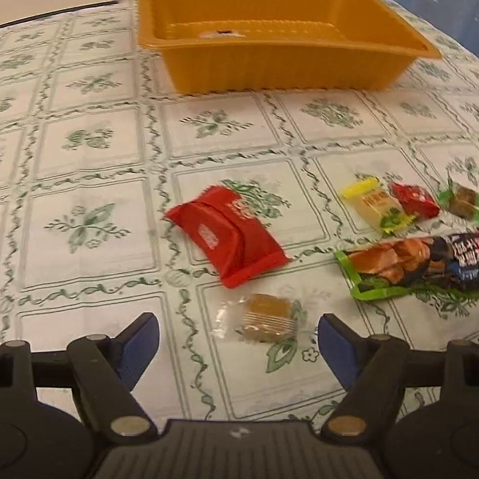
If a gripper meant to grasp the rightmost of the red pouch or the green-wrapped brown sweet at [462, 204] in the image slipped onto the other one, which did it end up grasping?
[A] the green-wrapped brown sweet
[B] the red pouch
B

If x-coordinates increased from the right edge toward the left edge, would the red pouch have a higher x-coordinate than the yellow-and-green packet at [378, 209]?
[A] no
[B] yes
B

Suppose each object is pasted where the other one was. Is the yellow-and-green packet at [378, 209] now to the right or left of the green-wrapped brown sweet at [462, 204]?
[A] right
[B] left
A

